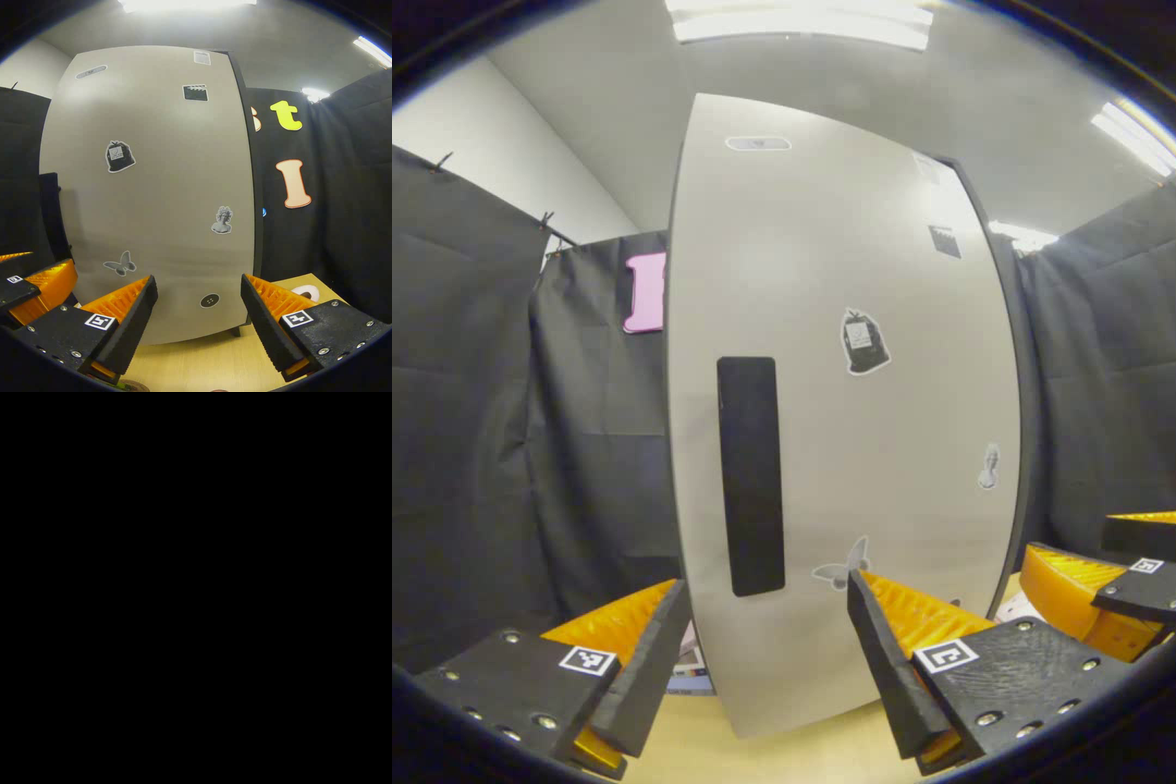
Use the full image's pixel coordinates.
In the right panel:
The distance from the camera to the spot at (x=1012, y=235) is 1.19 m.
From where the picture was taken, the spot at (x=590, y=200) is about 2.01 m away.
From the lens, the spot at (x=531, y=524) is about 0.79 m away.
